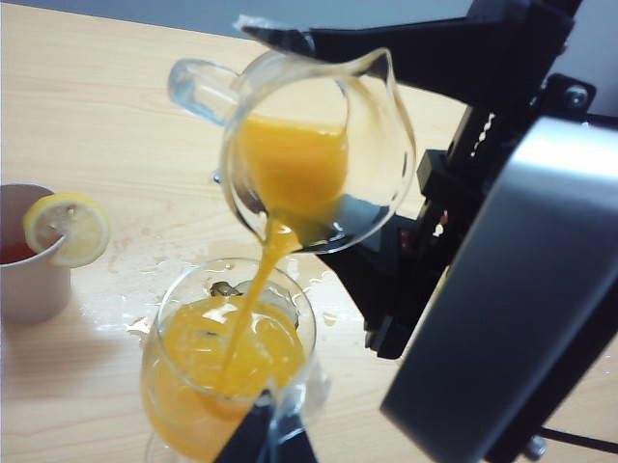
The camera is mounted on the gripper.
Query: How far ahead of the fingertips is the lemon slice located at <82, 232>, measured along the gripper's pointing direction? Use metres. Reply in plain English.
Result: The lemon slice located at <82, 232> lies ahead of the gripper tips, along the gripper axis, by 0.202 m.
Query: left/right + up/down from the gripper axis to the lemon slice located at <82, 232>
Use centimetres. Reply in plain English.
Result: The sideways and vertical offset from the gripper's axis to the lemon slice located at <82, 232> is 15.6 cm to the left and 6.9 cm down.
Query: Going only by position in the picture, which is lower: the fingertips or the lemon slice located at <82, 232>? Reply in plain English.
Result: The fingertips are lower in the picture.
